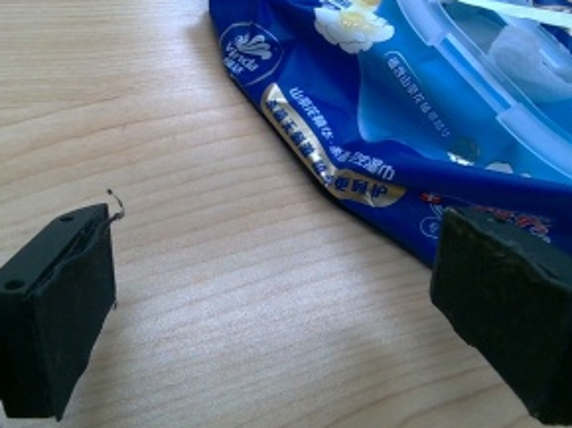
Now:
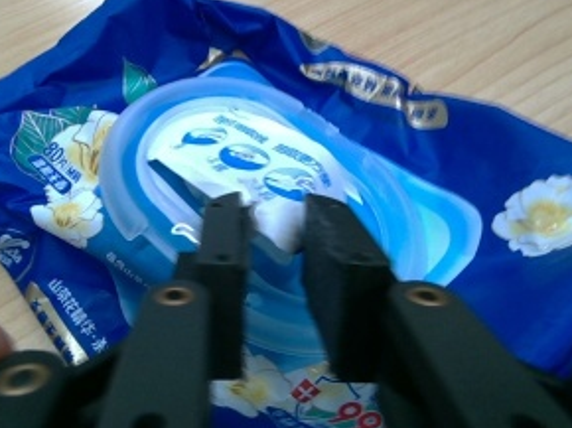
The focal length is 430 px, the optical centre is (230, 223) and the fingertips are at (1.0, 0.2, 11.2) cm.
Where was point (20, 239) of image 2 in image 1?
[268, 47]
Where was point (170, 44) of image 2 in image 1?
out of view
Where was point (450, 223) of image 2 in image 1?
out of view
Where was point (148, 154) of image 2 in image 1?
out of view
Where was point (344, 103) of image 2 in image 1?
[558, 42]
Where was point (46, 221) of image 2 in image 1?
[331, 20]
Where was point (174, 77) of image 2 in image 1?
out of view
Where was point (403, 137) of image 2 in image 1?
out of view
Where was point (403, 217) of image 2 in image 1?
out of view
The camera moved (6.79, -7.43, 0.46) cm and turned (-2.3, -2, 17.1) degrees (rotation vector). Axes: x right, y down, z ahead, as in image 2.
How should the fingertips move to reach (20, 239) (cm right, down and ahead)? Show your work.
In image 1: (268, 47)
Lens distortion: small
Corrected for the turn = (268, 47) rotated by (2.3, 2, -17.1) degrees = (227, 21)
Parallax in y = 21 - 239 = -218 px
Pixels from centre = 21 - 223 = -202 px
Depth = (focal length × move down - pixels from centre × move ahead) / parallax = (430 × (-7.43) - (-202) × 0.46) / (-218) = (-3194.9 - (-92.92)) / (-218) = -3101.98 / (-218) = 14.2 cm
Right of the camera = (x - centre x) × depth / focal length = (20 - 230) × 14.2 / 430 = -6.9 cm
Down from the camera = (y - centre y) × depth / focal length = (239 - 223) × 14.2 / 430 = 0.5 cm
From the fingertips = (right, down, depth) - fingertips = (-6.9, 0.5, 14.2) - (1.0, 0.2, 11.2) = (-7.9, 0.3, 3.0) cm
Between the fingers? no
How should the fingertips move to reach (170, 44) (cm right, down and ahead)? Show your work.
In image 1: out of view, so can't triangulate
Depth ≈ 16.9 cm
Right of the camera = (x - centre x) × depth / focal length = (170 - 230) × 16.9 / 430 = -2.4 cm
Down from the camera = (y - centre y) × depth / focal length = (44 - 223) × 16.9 / 430 = -7.0 cm
From the fingertips = (right, down, depth) - fingertips = (-2.4, -7.0, 16.9) - (1.0, 0.2, 11.2) = (-3.4, -7.2, 5.7) cm
Between the fingers? no
